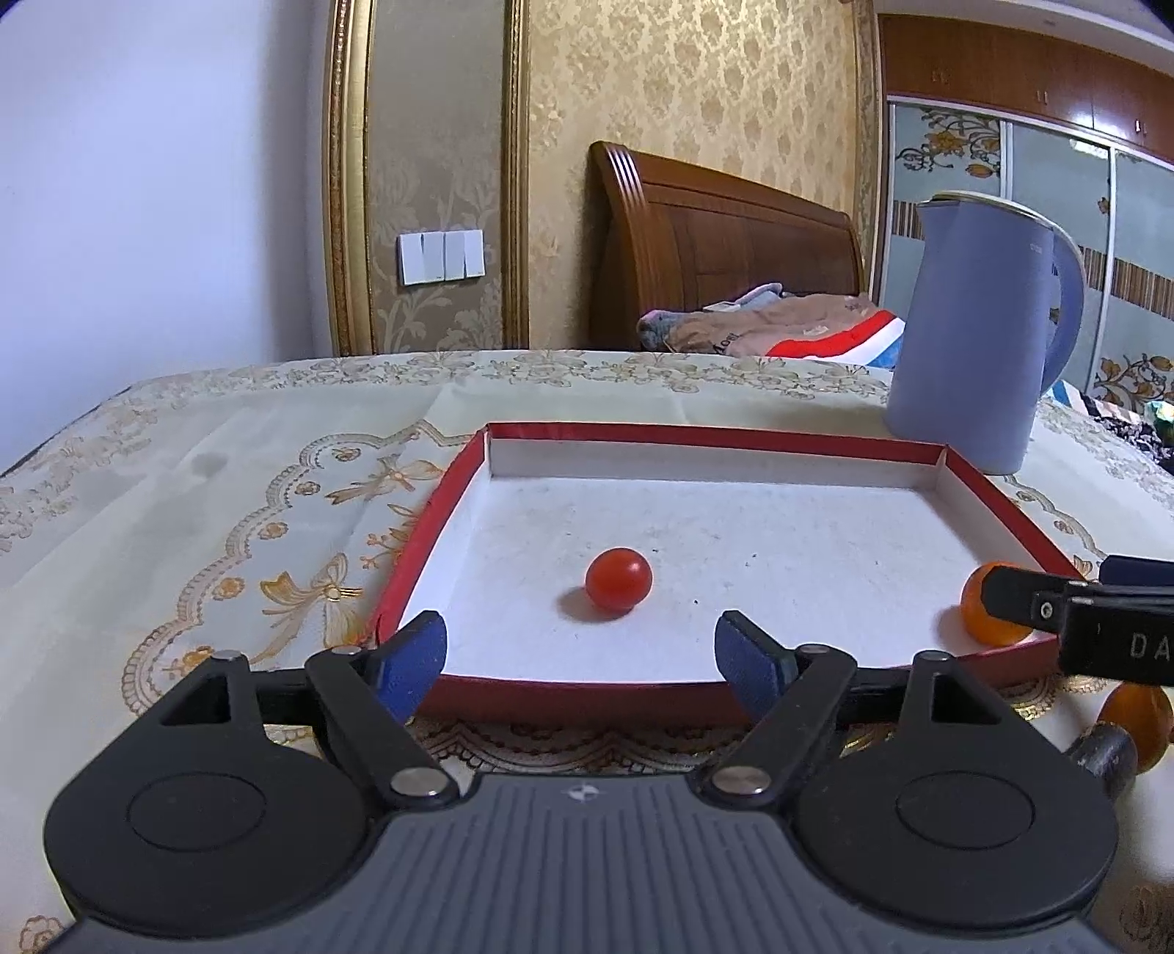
Q: Before I pick it up, is the small red cherry tomato at pixel <618, 579> wider than 5.7 cm? True or false?
A: false
Q: Looking at this photo, what's the depth of the small red cherry tomato at pixel <618, 579>, in centimetres?
A: ~22.2 cm
Q: Which is closer to where the photo was taken from, the shallow red tray at pixel <430, 531> or the cream patterned tablecloth at pixel <219, 529>?
A: the shallow red tray
